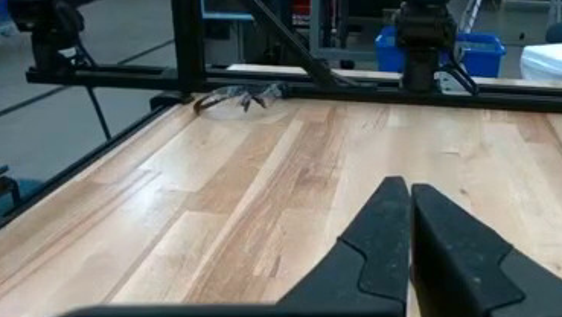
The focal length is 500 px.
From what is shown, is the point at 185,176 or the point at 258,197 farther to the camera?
the point at 185,176

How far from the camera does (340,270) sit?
67mm

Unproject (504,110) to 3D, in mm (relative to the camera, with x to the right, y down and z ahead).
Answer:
(333, -70, 689)

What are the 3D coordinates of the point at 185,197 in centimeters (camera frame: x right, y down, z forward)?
(-8.9, 3.6, 50.3)

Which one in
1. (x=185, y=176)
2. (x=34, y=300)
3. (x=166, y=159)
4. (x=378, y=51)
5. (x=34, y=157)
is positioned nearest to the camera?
(x=34, y=300)

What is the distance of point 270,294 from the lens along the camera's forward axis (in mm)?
366

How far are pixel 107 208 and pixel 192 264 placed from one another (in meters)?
0.130

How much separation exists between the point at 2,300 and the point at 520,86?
70.8 centimetres

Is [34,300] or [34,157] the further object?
[34,157]

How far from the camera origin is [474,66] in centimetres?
198.0

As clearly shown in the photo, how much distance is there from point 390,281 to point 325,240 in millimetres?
366

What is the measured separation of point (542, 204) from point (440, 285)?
1.444 feet

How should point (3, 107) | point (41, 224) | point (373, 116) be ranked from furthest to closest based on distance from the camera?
1. point (3, 107)
2. point (373, 116)
3. point (41, 224)

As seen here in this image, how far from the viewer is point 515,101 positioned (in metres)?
0.690

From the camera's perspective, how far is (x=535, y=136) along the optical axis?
605 mm

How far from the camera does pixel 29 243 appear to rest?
0.443m

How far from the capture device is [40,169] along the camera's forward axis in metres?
2.322

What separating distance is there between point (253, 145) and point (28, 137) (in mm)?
2387

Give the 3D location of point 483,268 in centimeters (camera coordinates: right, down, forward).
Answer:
(2.8, 1.5, 6.5)

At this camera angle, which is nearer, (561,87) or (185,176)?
(185,176)

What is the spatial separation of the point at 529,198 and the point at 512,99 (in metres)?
0.278

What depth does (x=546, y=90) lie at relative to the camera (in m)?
0.725

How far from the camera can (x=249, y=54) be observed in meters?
2.841
